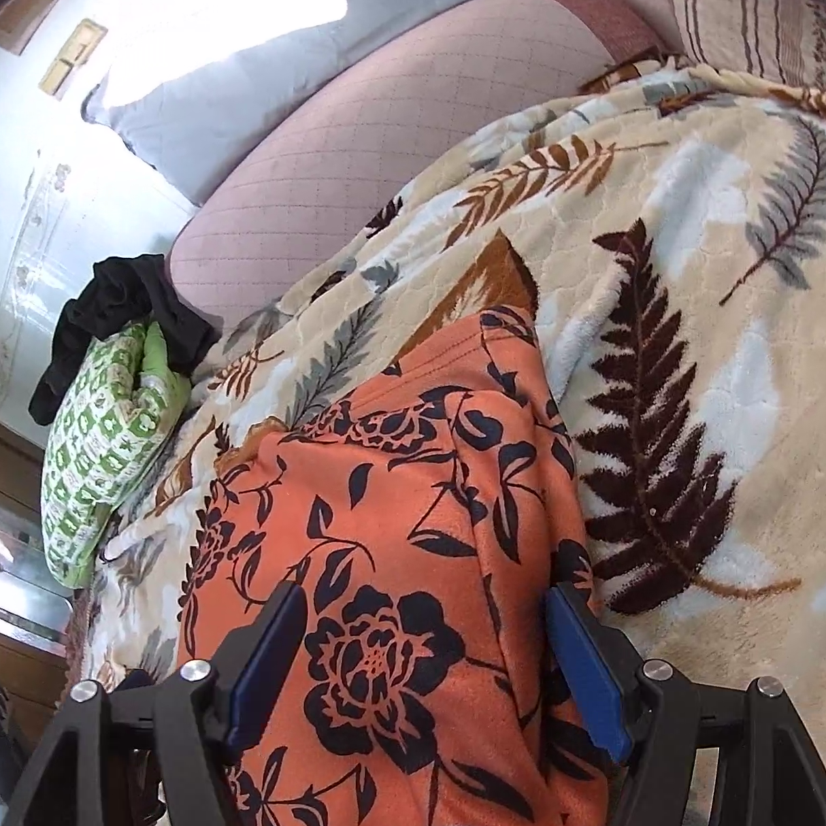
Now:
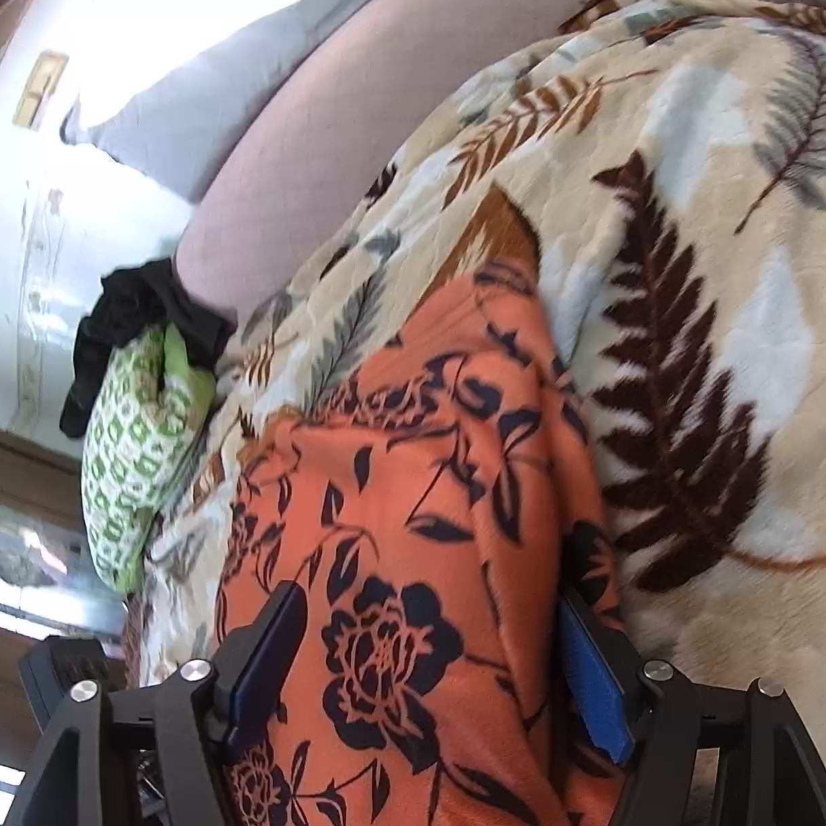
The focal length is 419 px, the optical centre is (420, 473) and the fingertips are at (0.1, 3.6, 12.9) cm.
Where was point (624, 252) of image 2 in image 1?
[617, 312]
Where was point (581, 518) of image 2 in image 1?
[568, 544]
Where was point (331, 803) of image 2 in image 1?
[309, 808]
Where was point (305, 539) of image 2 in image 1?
[289, 548]
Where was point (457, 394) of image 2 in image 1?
[458, 424]
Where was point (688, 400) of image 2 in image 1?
[665, 448]
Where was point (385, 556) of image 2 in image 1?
[382, 567]
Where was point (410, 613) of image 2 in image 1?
[407, 621]
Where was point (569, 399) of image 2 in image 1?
[559, 439]
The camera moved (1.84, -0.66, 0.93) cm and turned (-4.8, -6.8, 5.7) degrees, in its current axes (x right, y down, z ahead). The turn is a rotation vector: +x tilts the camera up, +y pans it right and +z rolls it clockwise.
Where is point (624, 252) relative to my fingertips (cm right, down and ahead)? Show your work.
Match in image 1: (617, 312)
Lens distortion: too large to triangulate
Depth ≈ 15.5 cm
Right of the camera ≈ 9.3 cm
Down from the camera ≈ -10.0 cm
From the fingertips = (right, down, depth) - fingertips = (9.3, -10.0, 15.5) - (0.1, 3.6, 12.9) = (9.2, -13.6, 2.6) cm
If I closed now, would that point be between the fingertips? no
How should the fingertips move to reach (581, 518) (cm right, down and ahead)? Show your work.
Match in image 1: (568, 544)
Lens distortion: small
Without the rotation = (568, 544) rotated by (4.8, 6.8, -5.7) degrees = (630, 493)
Parallax in x = 630 - 581 = 49 px
Pixels from centre = 630 - 420 = 210 px
Depth = (focal length × move right - pixels from centre × move ahead) / parallax = (419 × 1.84 - 210 × 0.93) / 49 = (770.96 - 195.3) / 49 = 575.66 / 49 = 11.7 cm
Right of the camera ≈ 4.8 cm
Down from the camera ≈ 1.4 cm
From the fingertips = (right, down, depth) - fingertips = (4.8, 1.4, 11.7) - (0.1, 3.6, 12.9) = (4.7, -2.2, -1.2) cm
If I closed now, would that point be between the fingertips? no
